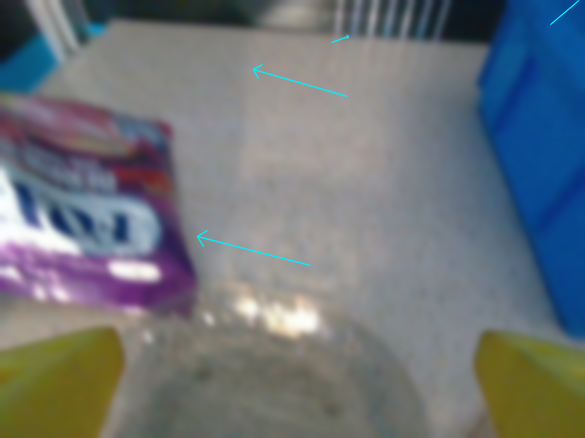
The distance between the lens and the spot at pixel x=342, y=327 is 183 millimetres.
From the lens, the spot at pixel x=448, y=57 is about 367 millimetres away.
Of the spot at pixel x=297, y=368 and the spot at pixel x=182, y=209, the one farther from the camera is the spot at pixel x=182, y=209.
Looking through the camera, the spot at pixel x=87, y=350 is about 80 millimetres away.
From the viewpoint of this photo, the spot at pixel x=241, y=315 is 186 millimetres away.
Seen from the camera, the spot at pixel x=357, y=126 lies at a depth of 290 millimetres.
